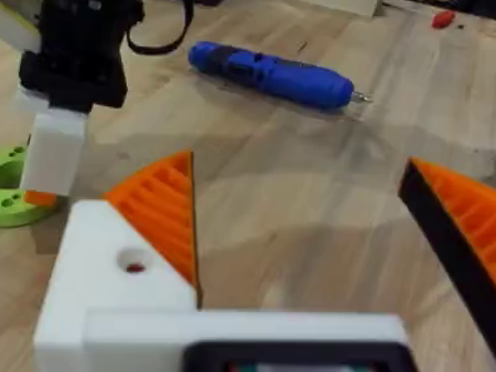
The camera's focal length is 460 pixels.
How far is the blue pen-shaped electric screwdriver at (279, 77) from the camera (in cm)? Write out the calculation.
Physical size ≈ 23.3 cm
Edges: (189, 57), (370, 99)
Apparent size = √((370 − 189)² + (99 − 57)²) = 186 px
Depth = focal length × physical size / apparent size = 460 × 23.3 / 186 = 57.6 cm
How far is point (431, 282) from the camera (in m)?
0.353
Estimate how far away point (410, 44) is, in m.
0.716
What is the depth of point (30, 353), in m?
0.289
